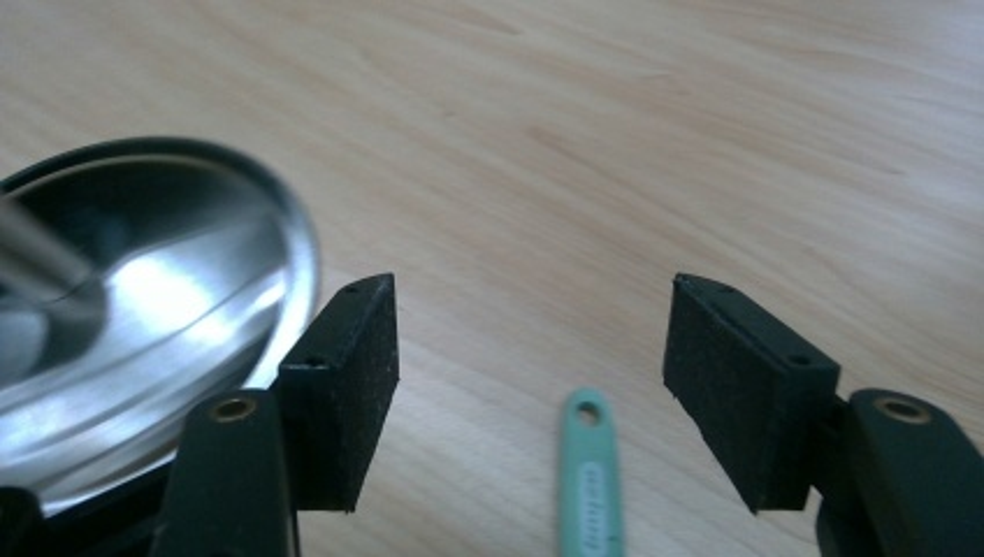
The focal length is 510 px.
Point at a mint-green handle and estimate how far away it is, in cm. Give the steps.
Pixel: (588, 458)
Endpoints: (562, 472), (616, 472)
Size in the image = 616 - 562 = 54 px
Actual size: about 1.5 cm
Depth = focal length * actual size / size in the image = 510 * 1.5 / 54 = 14.2 cm
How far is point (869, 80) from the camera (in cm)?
23.2
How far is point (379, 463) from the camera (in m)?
0.150
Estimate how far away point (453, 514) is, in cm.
14.4
